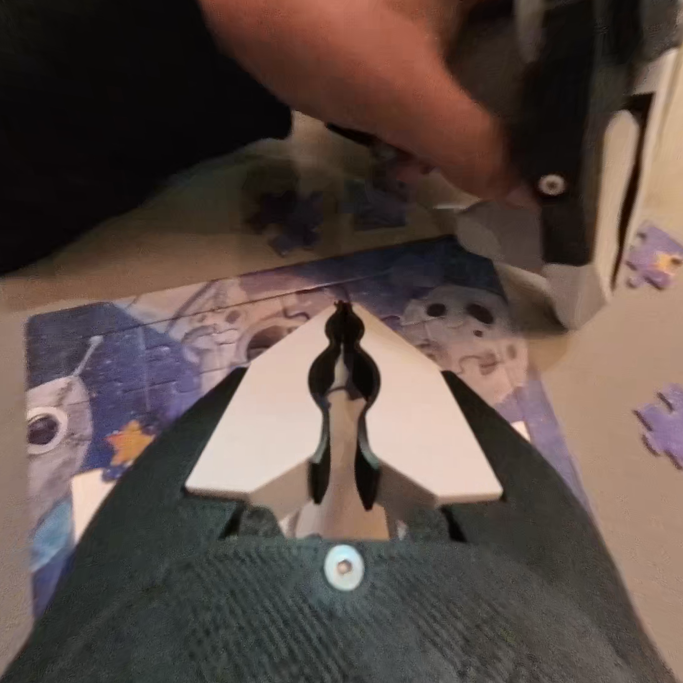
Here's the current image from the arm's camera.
What depth would a depth sensor at the camera report for point 41,2?
Options: 869mm | 409mm | 90mm | 192mm
Answer: 90mm
Taking point 602,139 as the closer one, how much farther is point 328,249?
Options: 334mm | 170mm | 86mm | 44mm
Answer: 86mm
Tell me the distance from the camera to point 640,465.
Options: 151mm | 69mm
Answer: 151mm
What's the depth of point 490,213 in this frame?
Options: 131mm | 241mm | 71mm | 445mm
Answer: 131mm
I need to know if point 227,32 is closer than 60mm to the camera.
Options: Yes | No
Answer: No
Are the camera and point 230,206 less than 81mm apart?
Options: No | Yes
Answer: No
